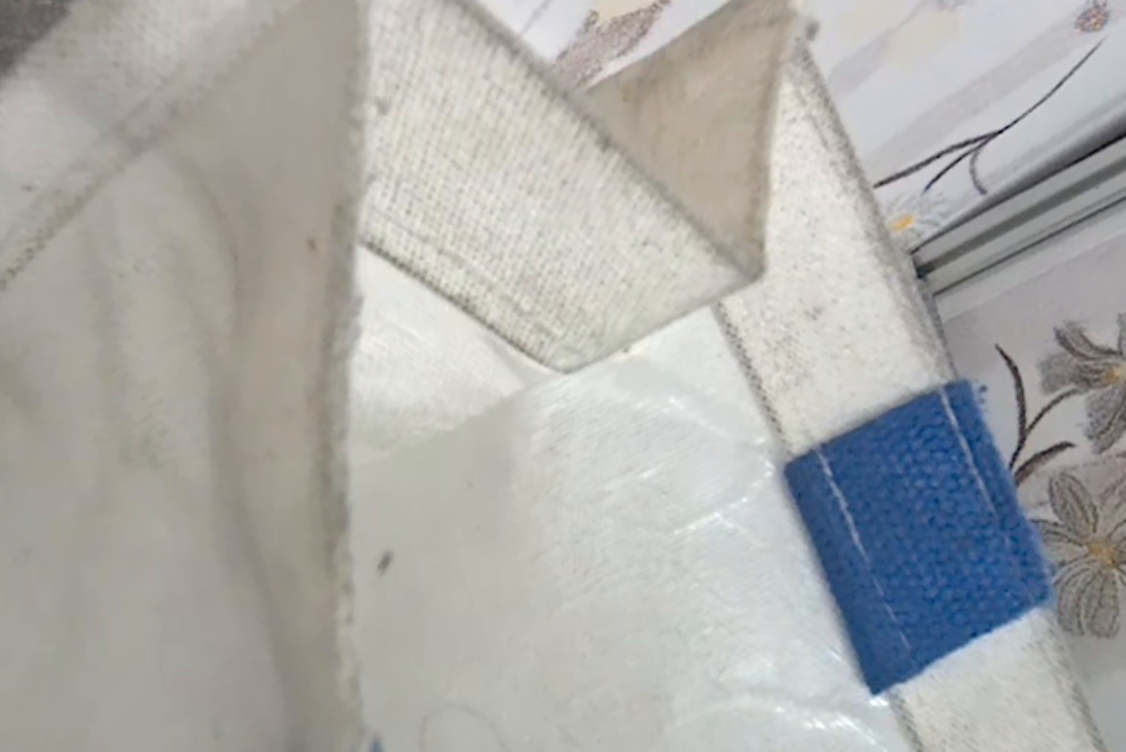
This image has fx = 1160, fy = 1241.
Test: the blue strap at [911, 514] width greater than 7.8 centimeters?
No.
What is the distance between the camera and the blue strap at [911, 514] (cm)?
19.5 centimeters.
